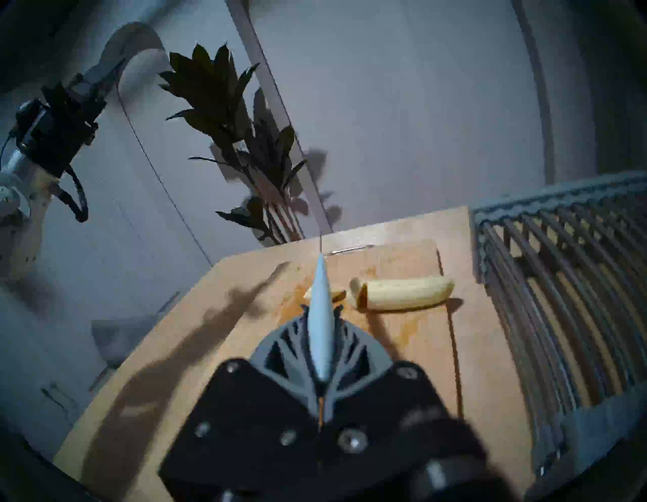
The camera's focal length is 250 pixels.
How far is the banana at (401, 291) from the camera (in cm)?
24.2
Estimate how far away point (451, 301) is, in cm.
24.9
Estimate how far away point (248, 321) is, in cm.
32.3
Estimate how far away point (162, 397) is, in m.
0.273
